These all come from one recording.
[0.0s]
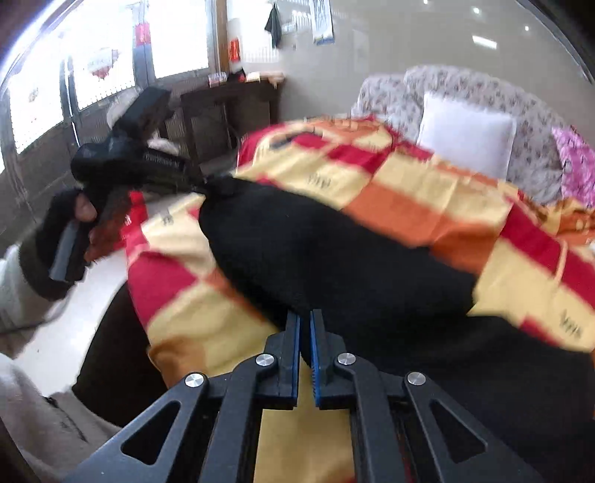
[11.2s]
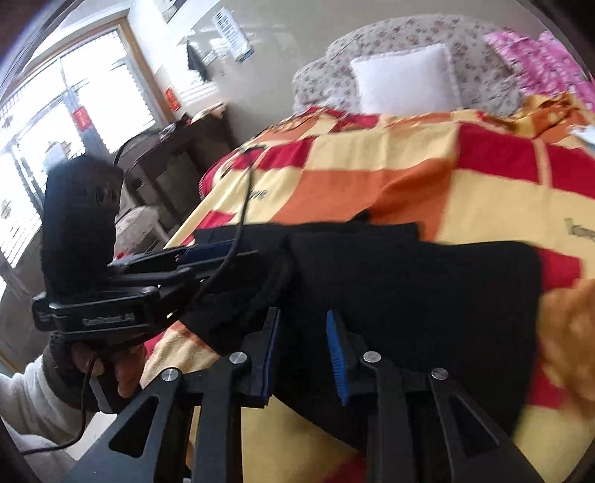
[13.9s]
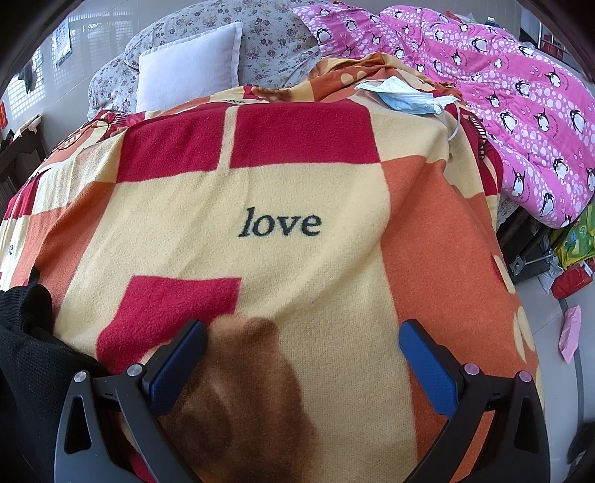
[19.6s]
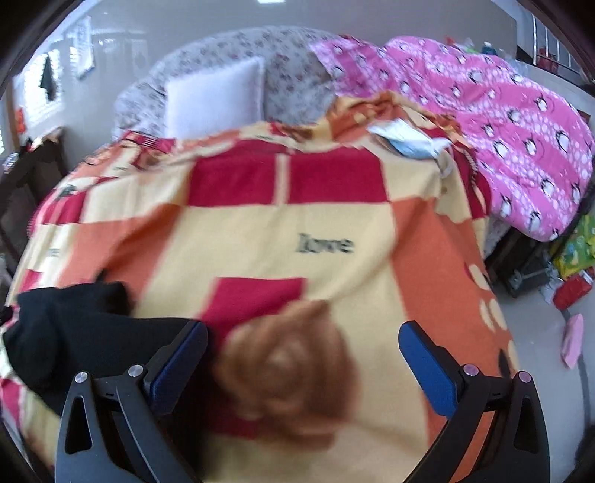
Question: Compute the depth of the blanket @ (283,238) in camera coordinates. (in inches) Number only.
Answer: 9.4

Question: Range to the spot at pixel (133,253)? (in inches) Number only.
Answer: 8.7

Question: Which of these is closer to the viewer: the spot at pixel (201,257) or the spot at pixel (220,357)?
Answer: spot at pixel (220,357)

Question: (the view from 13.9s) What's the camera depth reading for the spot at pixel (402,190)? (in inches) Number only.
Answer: 5.8

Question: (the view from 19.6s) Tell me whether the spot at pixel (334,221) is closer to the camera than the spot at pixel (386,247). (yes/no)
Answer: No.

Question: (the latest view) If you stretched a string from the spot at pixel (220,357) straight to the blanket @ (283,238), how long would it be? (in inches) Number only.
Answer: 5.3

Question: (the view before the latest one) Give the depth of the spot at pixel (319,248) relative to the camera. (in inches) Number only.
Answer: 5.4

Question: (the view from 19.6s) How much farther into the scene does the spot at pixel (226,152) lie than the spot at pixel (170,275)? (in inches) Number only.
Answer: 6.6

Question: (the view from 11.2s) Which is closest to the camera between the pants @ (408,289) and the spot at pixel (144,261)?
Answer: pants @ (408,289)

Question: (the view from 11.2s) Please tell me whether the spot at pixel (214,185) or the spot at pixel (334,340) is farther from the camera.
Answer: spot at pixel (214,185)

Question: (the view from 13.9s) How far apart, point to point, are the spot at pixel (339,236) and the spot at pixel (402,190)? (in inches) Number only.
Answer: 2.4

